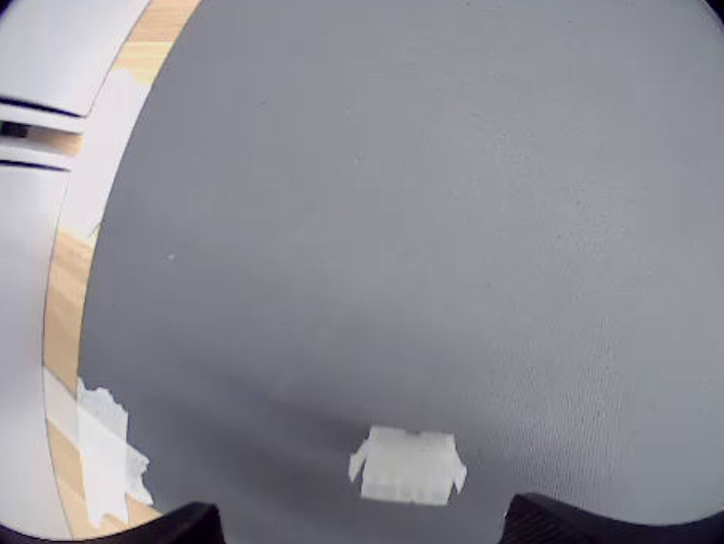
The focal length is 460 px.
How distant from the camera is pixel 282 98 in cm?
12.1

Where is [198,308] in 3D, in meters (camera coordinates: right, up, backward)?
(-0.048, -0.011, -0.127)

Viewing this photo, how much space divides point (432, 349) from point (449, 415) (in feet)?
0.07

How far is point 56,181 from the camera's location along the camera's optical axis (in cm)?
12.5

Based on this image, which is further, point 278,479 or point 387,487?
point 278,479

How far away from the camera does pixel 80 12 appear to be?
8.6 centimetres

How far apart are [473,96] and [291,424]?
0.11m

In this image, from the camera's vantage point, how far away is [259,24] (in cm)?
12.1

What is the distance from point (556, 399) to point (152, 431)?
132mm

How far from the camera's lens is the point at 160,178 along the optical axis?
127 millimetres

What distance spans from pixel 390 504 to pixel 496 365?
54 mm

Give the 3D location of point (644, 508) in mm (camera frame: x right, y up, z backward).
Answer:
(117, -96, -110)

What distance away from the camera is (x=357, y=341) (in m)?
0.12

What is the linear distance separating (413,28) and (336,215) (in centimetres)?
6.3

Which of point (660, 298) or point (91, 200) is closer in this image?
point (660, 298)

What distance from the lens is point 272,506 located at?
0.13 metres

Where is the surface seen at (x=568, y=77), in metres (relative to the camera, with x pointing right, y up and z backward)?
(0.063, 0.060, -0.110)

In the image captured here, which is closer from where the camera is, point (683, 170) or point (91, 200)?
point (683, 170)

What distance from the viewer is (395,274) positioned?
0.392 ft

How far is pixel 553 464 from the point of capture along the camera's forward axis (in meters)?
0.12

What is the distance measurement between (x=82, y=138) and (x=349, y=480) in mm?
157
